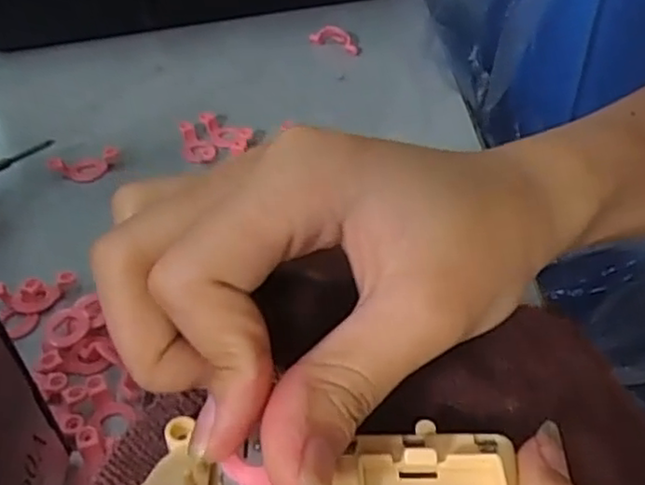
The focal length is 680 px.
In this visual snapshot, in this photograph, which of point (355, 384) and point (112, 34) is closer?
point (355, 384)

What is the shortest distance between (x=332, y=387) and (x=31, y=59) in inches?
15.08

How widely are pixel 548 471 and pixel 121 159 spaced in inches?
10.65

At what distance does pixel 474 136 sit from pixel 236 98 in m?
0.145

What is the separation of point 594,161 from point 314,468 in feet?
0.408

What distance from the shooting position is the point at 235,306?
14.0 centimetres

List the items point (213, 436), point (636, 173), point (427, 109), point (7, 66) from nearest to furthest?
point (213, 436), point (636, 173), point (427, 109), point (7, 66)

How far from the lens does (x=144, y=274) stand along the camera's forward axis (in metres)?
0.147

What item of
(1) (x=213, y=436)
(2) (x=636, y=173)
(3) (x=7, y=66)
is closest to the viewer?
(1) (x=213, y=436)

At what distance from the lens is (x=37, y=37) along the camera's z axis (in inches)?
17.44

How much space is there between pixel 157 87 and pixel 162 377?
0.302 metres

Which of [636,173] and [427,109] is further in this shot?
[427,109]

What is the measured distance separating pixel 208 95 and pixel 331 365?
0.989 ft

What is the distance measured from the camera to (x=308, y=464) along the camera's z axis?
130 mm

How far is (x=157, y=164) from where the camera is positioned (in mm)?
354

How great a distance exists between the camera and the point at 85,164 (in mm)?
349

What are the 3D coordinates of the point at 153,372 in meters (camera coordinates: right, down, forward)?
(-0.037, 0.029, 0.150)

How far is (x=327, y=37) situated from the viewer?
1.420ft

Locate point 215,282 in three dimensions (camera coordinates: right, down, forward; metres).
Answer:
(-0.022, 0.008, 0.137)

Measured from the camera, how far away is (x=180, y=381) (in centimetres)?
15.1

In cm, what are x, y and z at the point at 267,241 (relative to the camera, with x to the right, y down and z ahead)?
(-1.1, 0.0, 14.0)

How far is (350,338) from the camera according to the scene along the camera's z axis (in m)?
0.148

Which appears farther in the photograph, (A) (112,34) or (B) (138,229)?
(A) (112,34)
